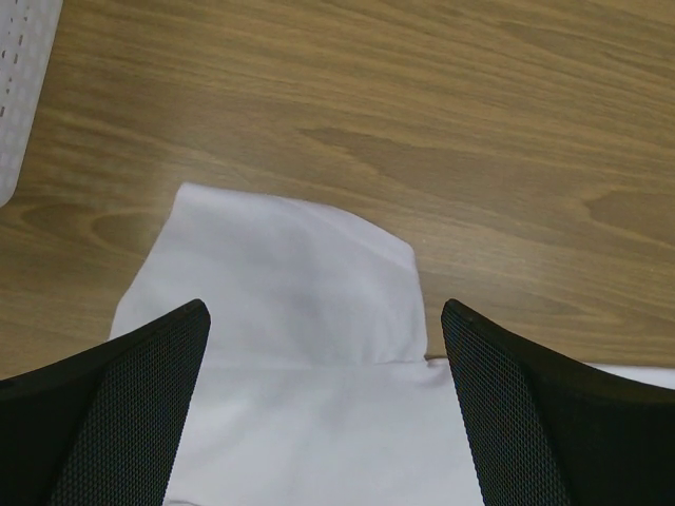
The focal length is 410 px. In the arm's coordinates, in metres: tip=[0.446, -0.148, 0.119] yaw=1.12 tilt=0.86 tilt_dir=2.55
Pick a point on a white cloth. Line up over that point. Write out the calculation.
White cloth: at (320, 406)
Where the gripper would land: (303, 285)
Gap right in the picture ≈ 0.009 m
Gap up in the picture ≈ -0.074 m
Picture right, in the arm's axes = (cos(yaw), sin(yaw)) = (cos(1.12), sin(1.12)) = (0.436, 0.900)
Picture up, in the arm's axes = (-sin(yaw), cos(yaw)) = (-0.900, 0.436)
Move = gap right * picture right + gap up * picture up = 0.009 * (0.436, 0.900) + (-0.074) * (-0.900, 0.436) = (0.071, -0.024) m
Target = tip + move = (0.446, -0.148) + (0.071, -0.024) = (0.517, -0.172) m
Distance to move = sqrt(0.071^2 + (-0.024)^2) = 0.075 m
Already lined up (within 0.02 m)? 0.075 >= 0.02, so no
